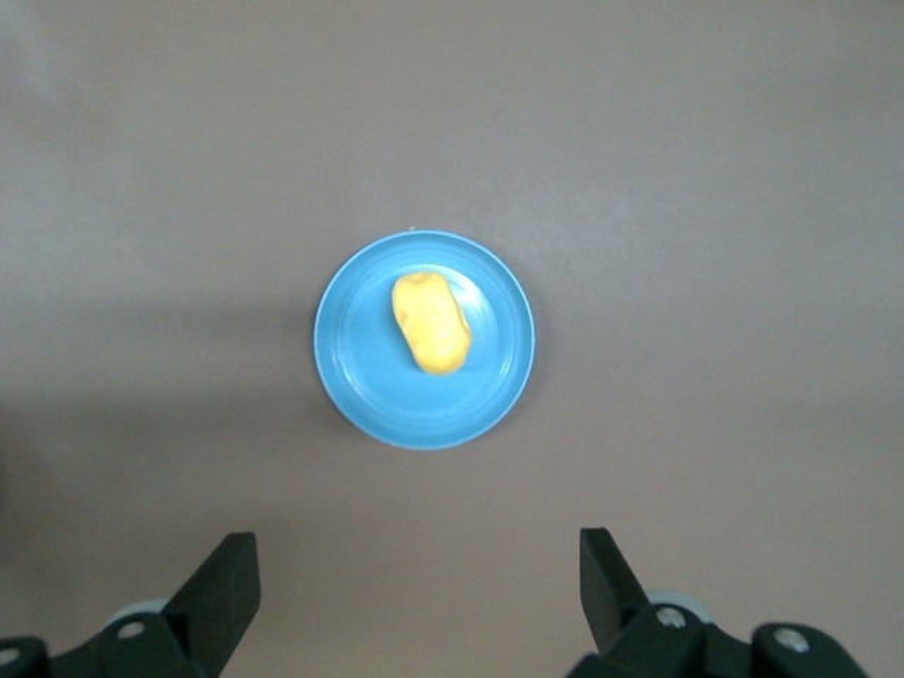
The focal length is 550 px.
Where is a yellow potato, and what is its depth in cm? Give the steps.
Position in the image: (431, 321)
Edge pixels: (410, 274), (454, 370)
Size in the image = √((454 − 410)² + (370 − 274)²) = 106 px
Physical size ≈ 9.5 cm
Distance from the camera = focal length × physical size / size in the image = 550 × 9.5 / 106 = 49.3 cm
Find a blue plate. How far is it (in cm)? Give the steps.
Position in the image: (413, 408)
Edge pixels: (347, 262), (502, 417)
Size in the image = √((502 − 347)² + (417 − 262)²) = 219 px
Physical size ≈ 20.0 cm
Distance from the camera = focal length × physical size / size in the image = 550 × 20.0 / 219 = 50.2 cm
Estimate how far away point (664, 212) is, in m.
0.502
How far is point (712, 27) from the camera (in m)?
0.483
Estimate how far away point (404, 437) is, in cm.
51.2
